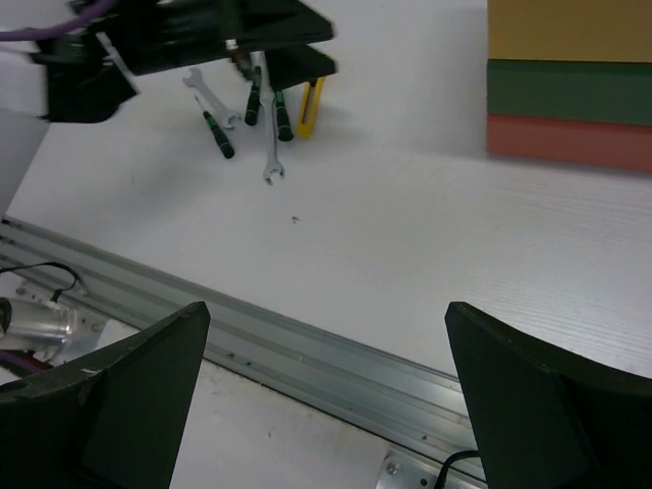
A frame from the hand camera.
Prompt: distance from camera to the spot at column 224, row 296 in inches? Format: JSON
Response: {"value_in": 19.8}

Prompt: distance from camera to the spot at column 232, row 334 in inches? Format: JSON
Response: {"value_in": 19.1}

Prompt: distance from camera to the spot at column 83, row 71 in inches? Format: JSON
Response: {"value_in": 13.7}

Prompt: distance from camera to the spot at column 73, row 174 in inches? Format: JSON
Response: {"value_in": 26.4}

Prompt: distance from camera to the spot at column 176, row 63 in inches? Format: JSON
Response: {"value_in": 15.3}

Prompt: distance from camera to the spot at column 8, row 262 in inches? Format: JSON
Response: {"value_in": 26.2}

